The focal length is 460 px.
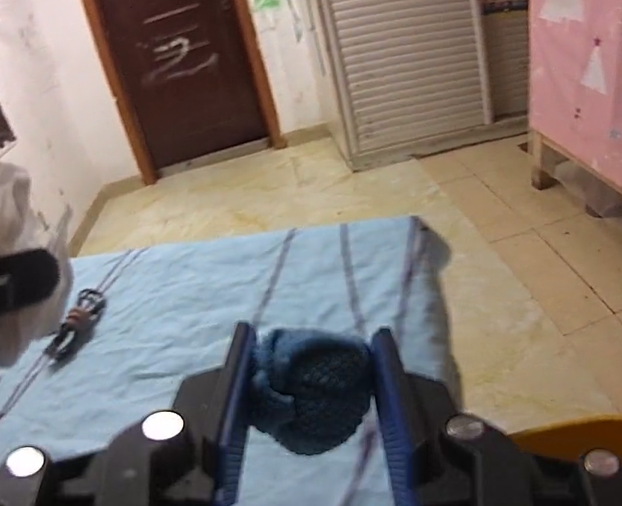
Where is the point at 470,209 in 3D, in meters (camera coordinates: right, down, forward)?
(0.635, -0.169, 1.750)

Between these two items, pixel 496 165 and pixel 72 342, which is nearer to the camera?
pixel 72 342

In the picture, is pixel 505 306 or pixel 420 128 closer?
pixel 505 306

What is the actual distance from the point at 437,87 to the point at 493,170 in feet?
1.588

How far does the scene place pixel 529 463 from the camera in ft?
0.228

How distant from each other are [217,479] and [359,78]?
6.917 feet

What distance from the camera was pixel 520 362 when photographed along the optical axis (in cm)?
110.2

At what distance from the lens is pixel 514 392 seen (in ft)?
3.389

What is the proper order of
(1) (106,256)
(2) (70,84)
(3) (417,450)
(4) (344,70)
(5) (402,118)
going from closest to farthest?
(3) (417,450) → (1) (106,256) → (4) (344,70) → (5) (402,118) → (2) (70,84)

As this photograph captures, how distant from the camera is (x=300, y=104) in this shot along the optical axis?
2645 millimetres

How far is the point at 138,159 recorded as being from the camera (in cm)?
264.2

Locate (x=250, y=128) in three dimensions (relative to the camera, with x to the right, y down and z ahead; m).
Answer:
(-0.371, -0.757, 2.735)

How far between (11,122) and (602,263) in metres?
2.480

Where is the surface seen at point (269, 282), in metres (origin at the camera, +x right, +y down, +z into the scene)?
(-0.030, 0.021, 0.330)

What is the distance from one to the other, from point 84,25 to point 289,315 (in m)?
2.653

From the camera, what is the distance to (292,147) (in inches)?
105.95

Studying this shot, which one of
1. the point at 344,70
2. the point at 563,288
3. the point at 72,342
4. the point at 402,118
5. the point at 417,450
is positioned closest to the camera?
the point at 417,450

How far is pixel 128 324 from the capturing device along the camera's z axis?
1.072ft

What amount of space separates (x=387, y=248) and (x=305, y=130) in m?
2.508

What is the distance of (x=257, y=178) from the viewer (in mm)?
2428

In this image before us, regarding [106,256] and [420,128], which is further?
[420,128]

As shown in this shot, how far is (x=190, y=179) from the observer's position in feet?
8.723

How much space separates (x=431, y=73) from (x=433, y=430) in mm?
2201
